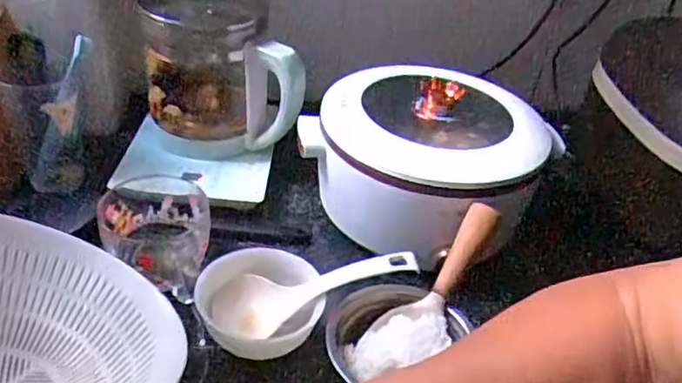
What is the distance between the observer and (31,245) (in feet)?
1.809

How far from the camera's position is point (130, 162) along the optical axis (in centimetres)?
74.0

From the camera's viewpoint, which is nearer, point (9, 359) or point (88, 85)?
point (9, 359)

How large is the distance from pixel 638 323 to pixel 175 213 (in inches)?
19.72

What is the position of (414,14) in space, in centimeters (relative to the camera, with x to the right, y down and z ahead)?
(9.0, -21.7, 74.1)

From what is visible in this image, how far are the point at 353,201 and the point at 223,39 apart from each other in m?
0.233

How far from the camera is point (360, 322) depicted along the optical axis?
0.581 meters

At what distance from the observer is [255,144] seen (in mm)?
773

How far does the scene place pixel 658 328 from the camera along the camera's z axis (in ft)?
0.994

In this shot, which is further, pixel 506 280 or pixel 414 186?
pixel 506 280

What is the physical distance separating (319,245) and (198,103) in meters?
0.230

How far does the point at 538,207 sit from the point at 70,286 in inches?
18.13

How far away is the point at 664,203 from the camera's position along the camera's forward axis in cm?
62.5

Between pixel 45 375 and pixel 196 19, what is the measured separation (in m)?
0.405

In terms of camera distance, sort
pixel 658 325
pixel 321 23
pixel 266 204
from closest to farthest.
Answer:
pixel 658 325 < pixel 266 204 < pixel 321 23

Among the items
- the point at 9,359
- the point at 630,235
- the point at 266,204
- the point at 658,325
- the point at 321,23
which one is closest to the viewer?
the point at 658,325

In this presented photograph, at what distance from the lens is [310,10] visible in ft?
2.515

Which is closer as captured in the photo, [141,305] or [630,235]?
[141,305]

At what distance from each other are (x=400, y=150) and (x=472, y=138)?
0.098 meters

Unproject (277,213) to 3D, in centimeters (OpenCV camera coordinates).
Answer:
(-7.6, 2.7, 72.4)

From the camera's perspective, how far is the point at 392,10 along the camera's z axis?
73.9 cm

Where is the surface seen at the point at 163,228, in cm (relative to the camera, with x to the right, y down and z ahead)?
(-19.4, 4.1, 66.3)

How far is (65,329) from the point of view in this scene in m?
0.542
